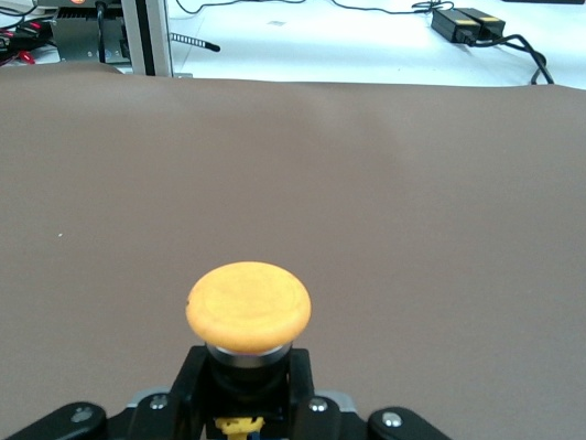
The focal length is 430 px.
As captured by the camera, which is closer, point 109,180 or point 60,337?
point 60,337

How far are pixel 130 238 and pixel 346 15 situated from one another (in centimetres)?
74.7

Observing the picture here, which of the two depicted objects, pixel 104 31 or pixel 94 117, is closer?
pixel 94 117

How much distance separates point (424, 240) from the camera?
0.300 meters

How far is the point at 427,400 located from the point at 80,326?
182 millimetres

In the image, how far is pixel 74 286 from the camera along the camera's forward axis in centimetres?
24.6

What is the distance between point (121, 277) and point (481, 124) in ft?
1.283

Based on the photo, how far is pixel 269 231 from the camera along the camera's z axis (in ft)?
0.980

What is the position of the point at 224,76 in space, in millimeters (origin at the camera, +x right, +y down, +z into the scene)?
(-88, -182, 549)

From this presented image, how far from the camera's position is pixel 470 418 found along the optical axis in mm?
196

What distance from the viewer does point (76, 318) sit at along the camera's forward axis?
227 millimetres

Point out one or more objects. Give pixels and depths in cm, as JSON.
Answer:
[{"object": "orange cap", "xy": [248, 306], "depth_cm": 12.1}]

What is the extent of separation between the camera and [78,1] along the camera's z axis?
576 mm

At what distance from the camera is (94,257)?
0.876 ft

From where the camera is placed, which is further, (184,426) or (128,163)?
(128,163)

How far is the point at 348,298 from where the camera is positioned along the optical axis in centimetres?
25.2

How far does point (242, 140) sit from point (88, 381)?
262mm

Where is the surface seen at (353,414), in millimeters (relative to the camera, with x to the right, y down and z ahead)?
(17, 55, 119)
